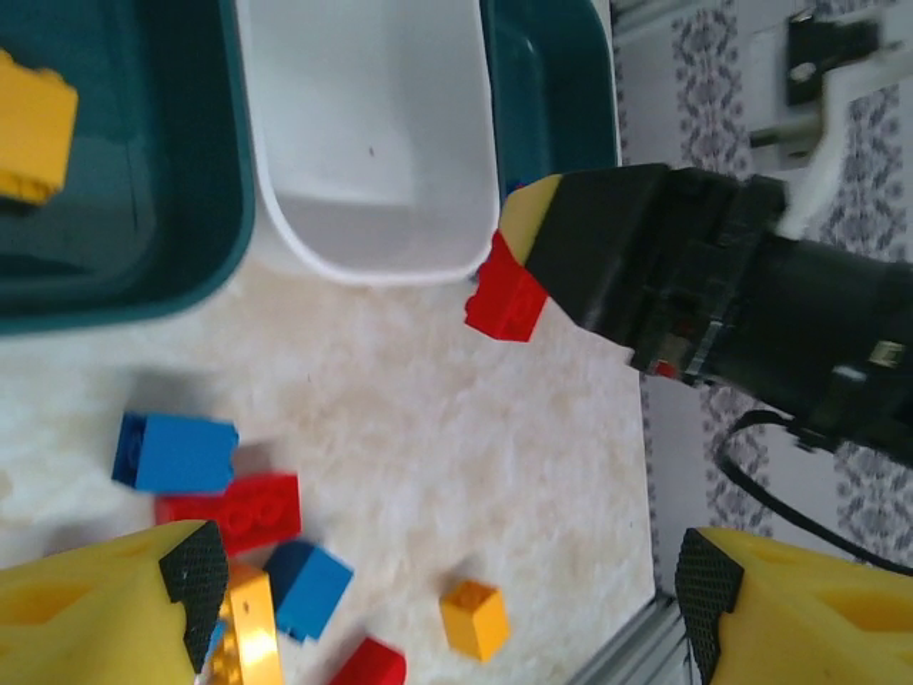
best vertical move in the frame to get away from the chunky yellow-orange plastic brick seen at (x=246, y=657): up
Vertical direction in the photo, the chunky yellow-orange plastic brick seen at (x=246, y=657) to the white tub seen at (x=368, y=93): up.
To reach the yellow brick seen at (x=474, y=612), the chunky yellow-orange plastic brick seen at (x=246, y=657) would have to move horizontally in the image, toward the right.
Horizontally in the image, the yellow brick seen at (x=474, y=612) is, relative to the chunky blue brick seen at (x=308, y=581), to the right.
